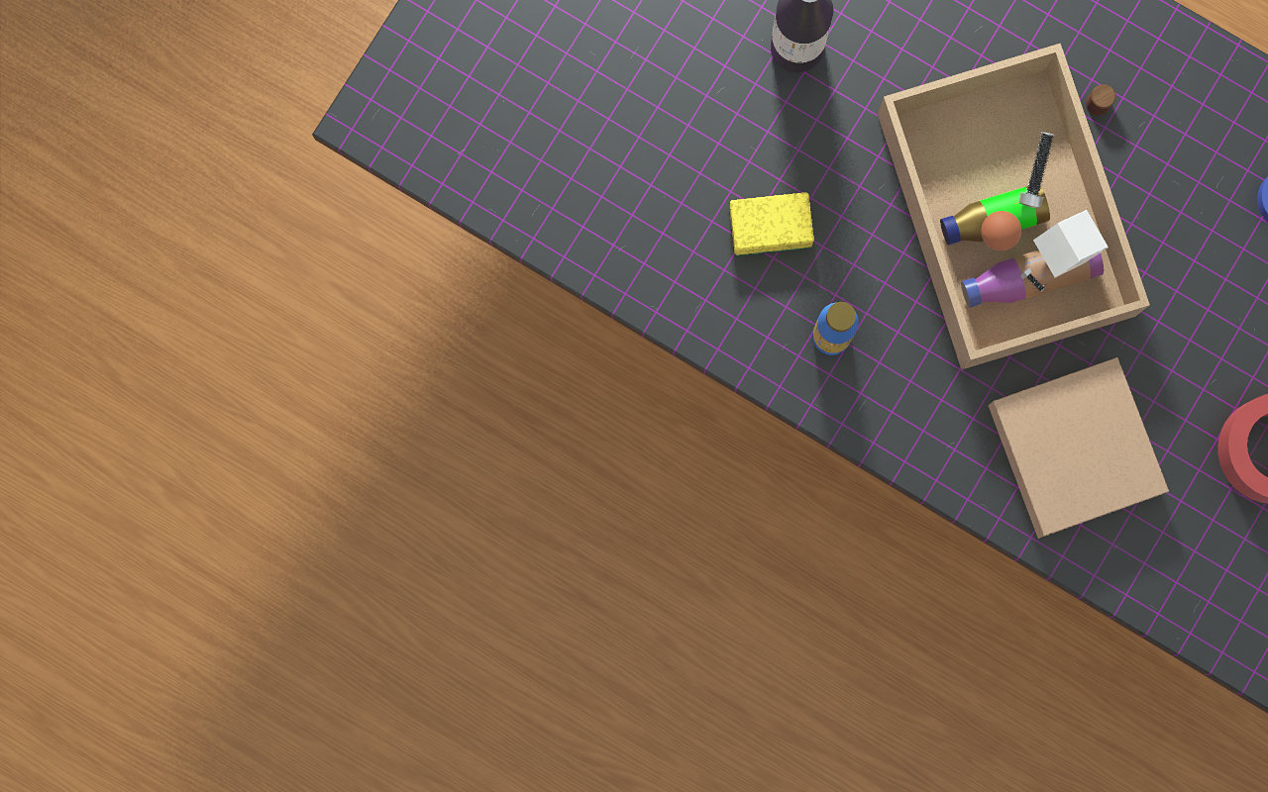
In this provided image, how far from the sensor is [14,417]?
3.16 m

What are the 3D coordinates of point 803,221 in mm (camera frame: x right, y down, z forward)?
(185, -190, 2517)

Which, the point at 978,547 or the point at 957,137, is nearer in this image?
the point at 957,137

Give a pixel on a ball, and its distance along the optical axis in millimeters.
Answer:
[1001,231], 2466 millimeters

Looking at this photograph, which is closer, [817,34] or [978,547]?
[817,34]

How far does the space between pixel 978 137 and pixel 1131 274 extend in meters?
0.24

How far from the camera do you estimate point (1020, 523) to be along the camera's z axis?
250.8cm

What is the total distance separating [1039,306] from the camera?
253.6 centimetres

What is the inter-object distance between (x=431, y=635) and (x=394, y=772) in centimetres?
18.9

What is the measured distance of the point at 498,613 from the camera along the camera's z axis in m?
3.12

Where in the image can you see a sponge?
[771,224]

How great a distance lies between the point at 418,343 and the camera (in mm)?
3164

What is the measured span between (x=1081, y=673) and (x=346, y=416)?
1.05 m

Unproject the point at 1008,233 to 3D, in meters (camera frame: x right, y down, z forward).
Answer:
(0.399, -0.174, 2.467)

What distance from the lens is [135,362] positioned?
316.5 cm

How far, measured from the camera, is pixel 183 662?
3111 mm

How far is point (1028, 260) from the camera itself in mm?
2499

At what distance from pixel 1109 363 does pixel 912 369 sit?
0.21 metres
